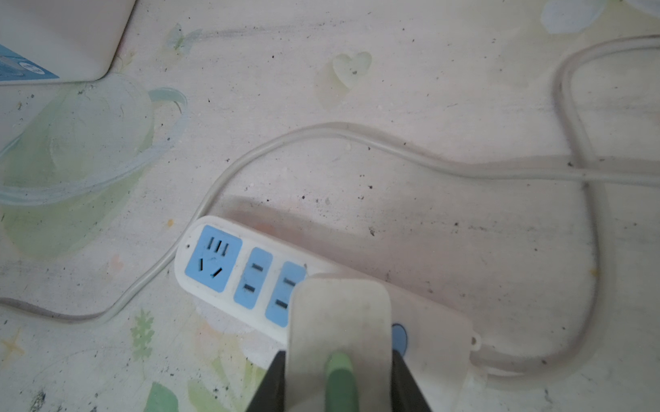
Input: Compute the depth of the white charger plug located at (x=340, y=310) in camera coordinates.
Output: 95 mm
Input: The green connector located at (x=340, y=382) is how far from the camera?
Output: 79 mm
Input: The round blue switch located at (x=399, y=337) is how far from the camera?
Output: 144 mm
Input: Okay, how far behind the white power strip located at (x=226, y=264) does pixel (x=106, y=19) sit?
Output: 127 mm
